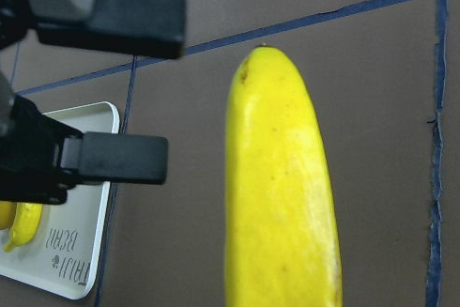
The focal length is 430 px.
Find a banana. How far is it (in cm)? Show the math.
Position in the image: (283, 275)
Edge pixels: (226, 212), (333, 212)
Size in pixels = 333 − 226 = 107 px
Real size ≈ 3.0 cm
Depth = focal length × real size / size in pixels = 430 × 3.0 / 107 = 12.1 cm
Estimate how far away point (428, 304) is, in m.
0.31
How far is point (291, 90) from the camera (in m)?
0.14
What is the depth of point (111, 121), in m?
0.60
